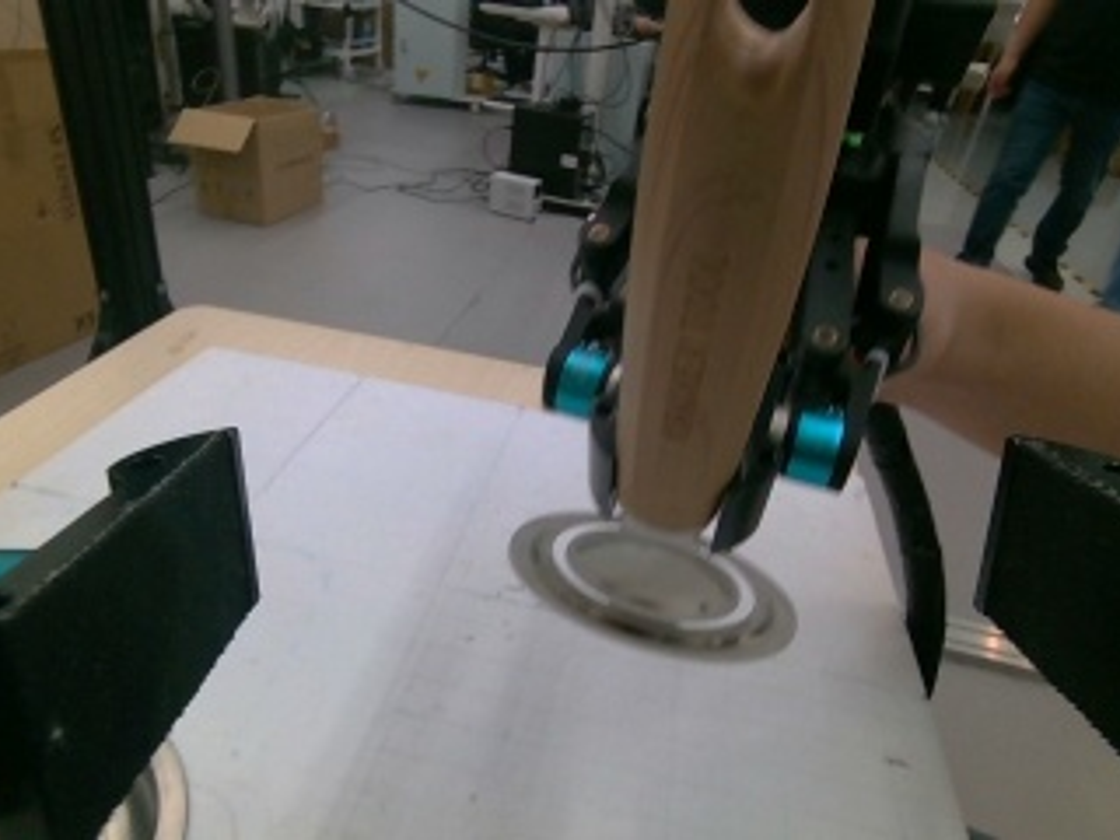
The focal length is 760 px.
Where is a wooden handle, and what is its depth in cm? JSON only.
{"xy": [754, 96], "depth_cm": 8.6}
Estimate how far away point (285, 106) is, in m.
2.774
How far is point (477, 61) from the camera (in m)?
4.226
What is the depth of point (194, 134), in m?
2.554
